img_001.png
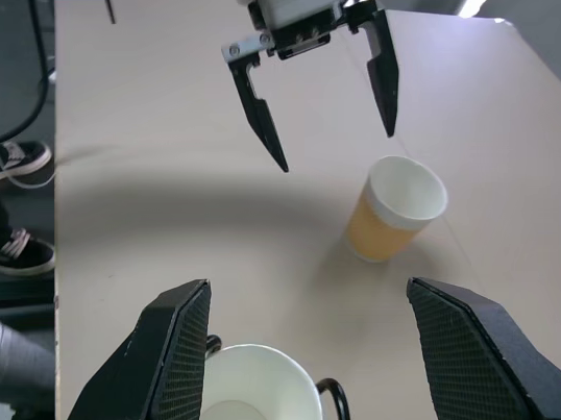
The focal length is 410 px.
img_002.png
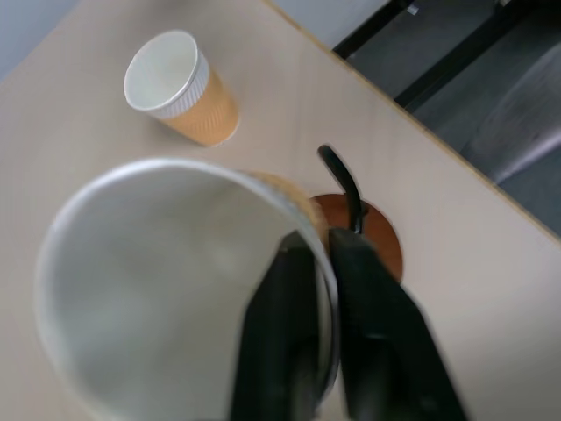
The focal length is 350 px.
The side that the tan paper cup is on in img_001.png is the right.
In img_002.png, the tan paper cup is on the left.
